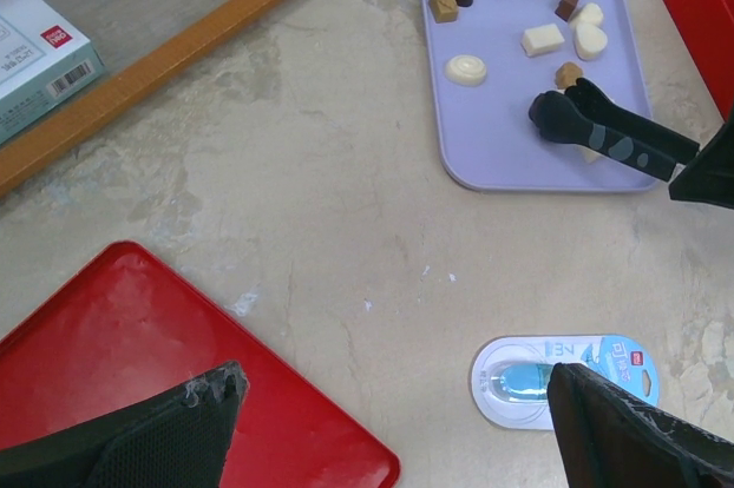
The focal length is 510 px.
For the fingertips, which is closer: the tray near <504, 155> or the red lid near <162, 342>? Tell me briefly.
That's the red lid.
